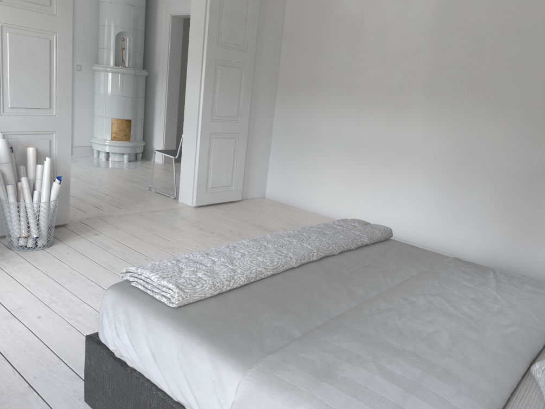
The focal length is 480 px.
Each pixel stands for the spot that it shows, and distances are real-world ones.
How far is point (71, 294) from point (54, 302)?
0.12 metres

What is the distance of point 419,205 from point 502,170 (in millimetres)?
795

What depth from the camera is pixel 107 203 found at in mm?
4745

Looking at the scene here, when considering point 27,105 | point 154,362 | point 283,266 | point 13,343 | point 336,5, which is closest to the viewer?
point 154,362

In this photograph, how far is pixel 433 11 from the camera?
166 inches

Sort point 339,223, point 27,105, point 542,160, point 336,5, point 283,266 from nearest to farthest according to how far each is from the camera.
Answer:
point 283,266 < point 339,223 < point 27,105 < point 542,160 < point 336,5

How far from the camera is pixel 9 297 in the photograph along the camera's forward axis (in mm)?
2627

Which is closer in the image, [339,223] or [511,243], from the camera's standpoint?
[339,223]

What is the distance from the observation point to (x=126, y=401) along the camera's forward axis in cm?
160

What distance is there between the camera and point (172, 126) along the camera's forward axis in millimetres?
7241

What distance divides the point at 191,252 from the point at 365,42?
11.5 ft

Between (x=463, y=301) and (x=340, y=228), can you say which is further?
(x=340, y=228)

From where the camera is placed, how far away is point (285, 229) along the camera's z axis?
4496 millimetres

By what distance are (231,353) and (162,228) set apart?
294cm

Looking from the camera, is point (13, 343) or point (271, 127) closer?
point (13, 343)

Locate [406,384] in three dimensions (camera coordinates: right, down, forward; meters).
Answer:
(0.33, 0.45, 1.19)

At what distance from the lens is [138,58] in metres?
6.85

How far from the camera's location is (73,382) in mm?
1972

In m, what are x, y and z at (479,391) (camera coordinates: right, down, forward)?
(0.51, 0.46, 1.19)

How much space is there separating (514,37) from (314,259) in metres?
2.96

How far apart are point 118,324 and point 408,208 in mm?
3521

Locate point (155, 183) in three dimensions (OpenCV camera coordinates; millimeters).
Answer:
(-1421, -254, 5852)

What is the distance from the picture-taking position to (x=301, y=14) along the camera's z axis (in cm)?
516
